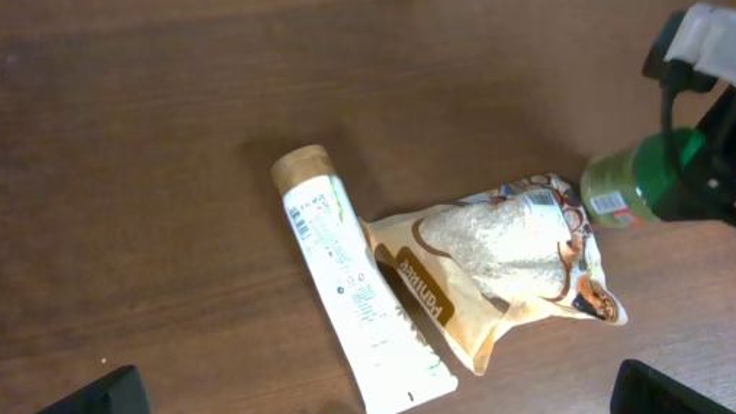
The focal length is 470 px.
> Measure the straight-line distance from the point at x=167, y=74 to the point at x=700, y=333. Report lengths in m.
approx 0.53 meters
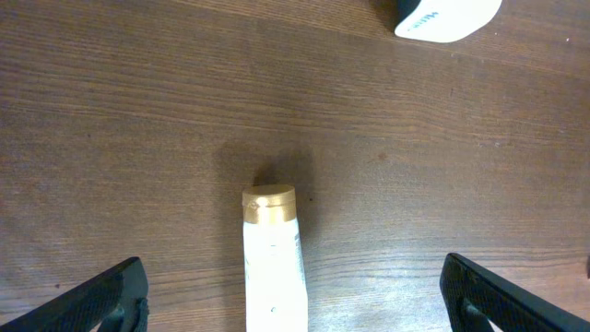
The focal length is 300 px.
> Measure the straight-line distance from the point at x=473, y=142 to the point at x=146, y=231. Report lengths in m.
approx 0.38 meters
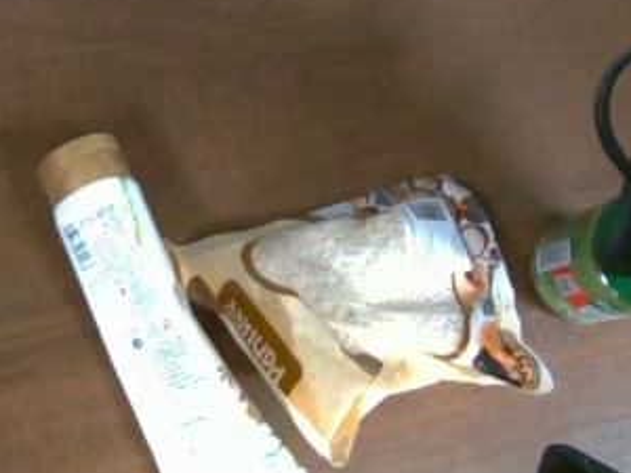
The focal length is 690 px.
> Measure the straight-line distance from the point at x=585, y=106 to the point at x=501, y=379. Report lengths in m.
approx 0.23 meters
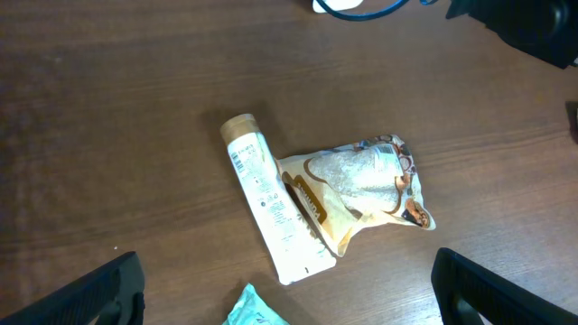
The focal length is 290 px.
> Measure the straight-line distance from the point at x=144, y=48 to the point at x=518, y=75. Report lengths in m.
approx 0.61 meters
